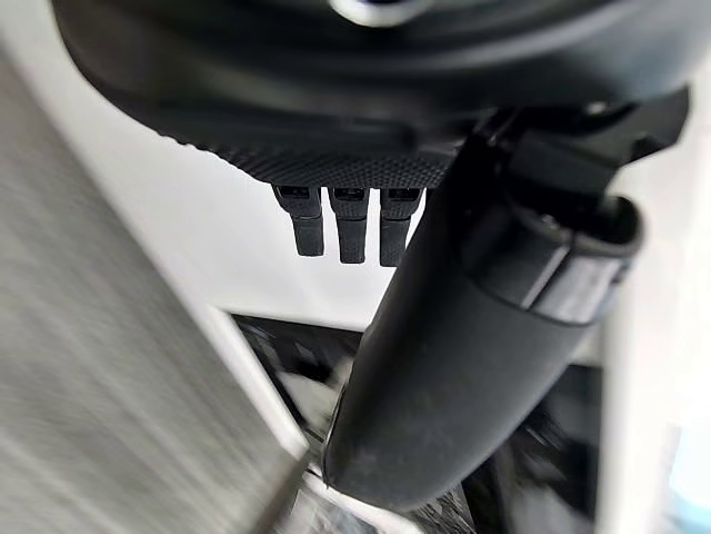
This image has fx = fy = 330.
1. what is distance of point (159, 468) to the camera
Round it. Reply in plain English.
The z-distance from the camera to point (159, 468) is 69 cm.
